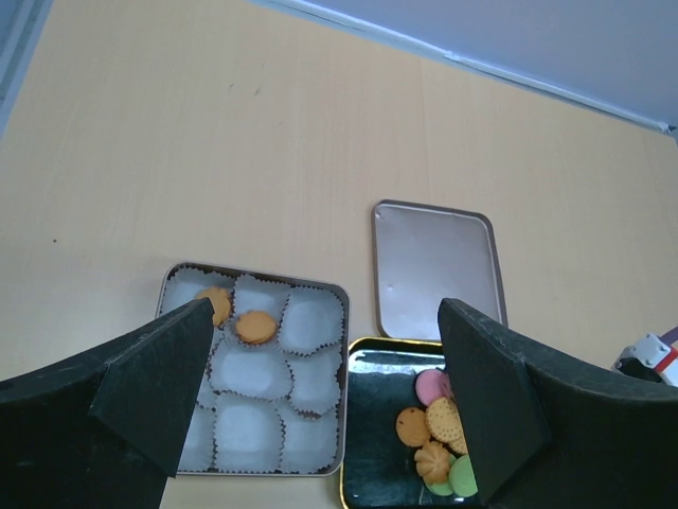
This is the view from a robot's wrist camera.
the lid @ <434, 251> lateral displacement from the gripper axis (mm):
130 right
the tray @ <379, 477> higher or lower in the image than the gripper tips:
lower
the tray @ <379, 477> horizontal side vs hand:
right
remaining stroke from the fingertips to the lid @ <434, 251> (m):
0.272
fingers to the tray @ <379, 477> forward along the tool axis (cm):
1.3
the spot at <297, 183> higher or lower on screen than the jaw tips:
higher
